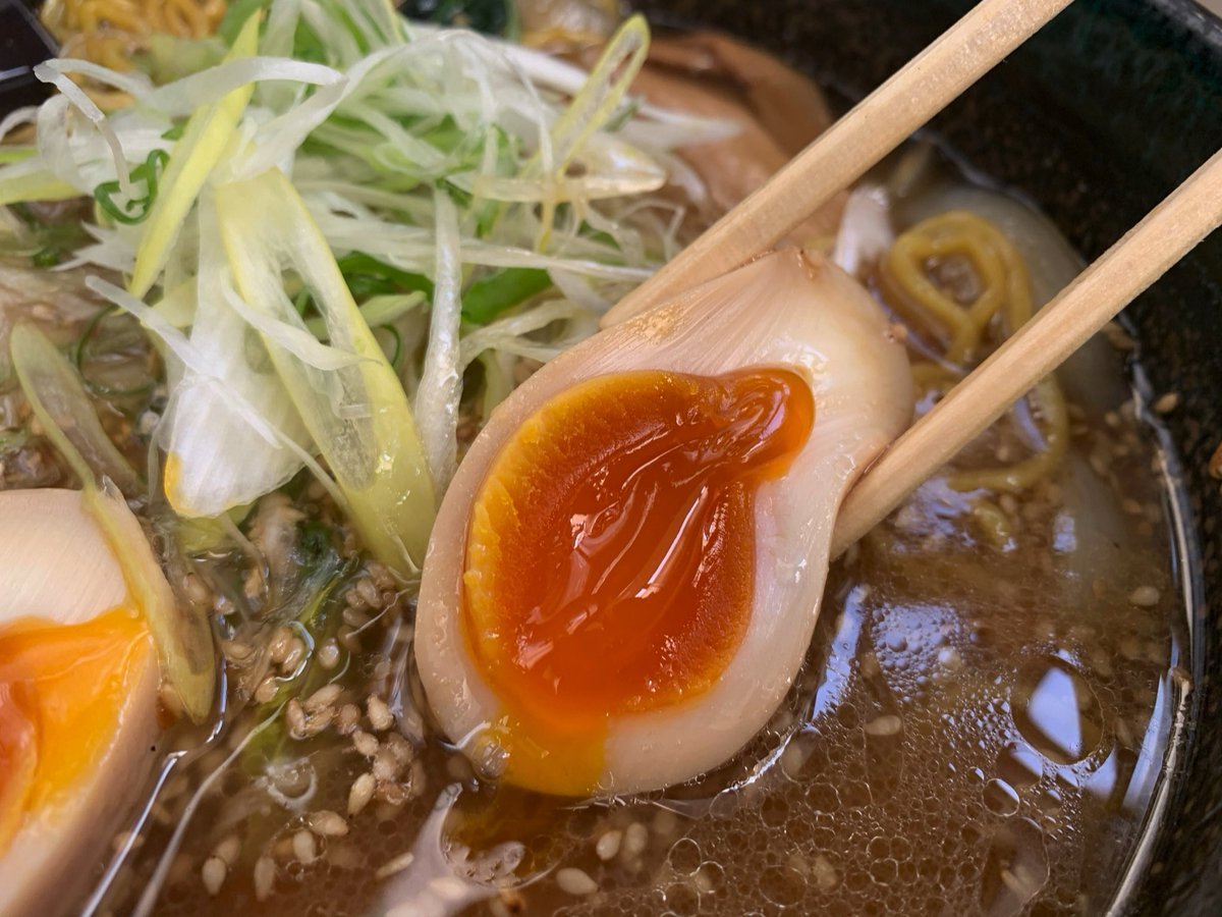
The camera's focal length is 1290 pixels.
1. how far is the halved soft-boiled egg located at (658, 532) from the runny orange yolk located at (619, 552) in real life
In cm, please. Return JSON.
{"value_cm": 0.4}
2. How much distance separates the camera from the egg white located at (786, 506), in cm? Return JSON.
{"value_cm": 11.8}
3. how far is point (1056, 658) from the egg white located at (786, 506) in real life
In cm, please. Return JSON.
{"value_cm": 3.4}
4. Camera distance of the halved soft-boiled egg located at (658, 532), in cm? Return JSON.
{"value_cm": 11.5}
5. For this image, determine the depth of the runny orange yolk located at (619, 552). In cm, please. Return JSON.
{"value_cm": 11.4}
